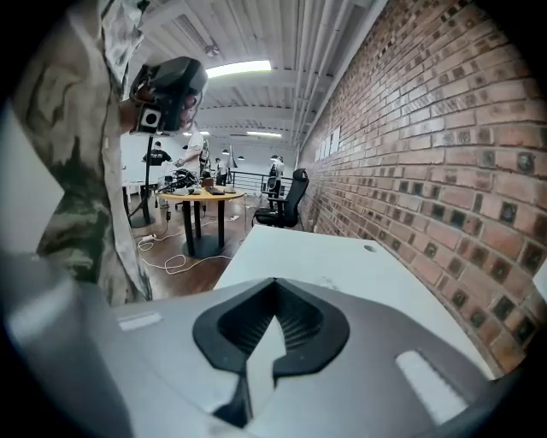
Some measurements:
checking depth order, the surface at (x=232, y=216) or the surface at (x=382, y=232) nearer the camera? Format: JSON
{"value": "surface at (x=382, y=232)"}
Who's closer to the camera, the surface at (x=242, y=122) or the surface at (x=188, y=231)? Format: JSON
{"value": "surface at (x=188, y=231)"}
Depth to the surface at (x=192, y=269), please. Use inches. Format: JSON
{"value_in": 42.5}
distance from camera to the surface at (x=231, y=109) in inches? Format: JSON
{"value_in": 116.9}
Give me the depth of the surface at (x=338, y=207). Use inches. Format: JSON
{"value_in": 39.6}
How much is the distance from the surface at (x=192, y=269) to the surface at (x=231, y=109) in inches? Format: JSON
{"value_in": 160.7}
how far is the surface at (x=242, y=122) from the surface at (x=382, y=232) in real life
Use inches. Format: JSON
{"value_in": 205.0}
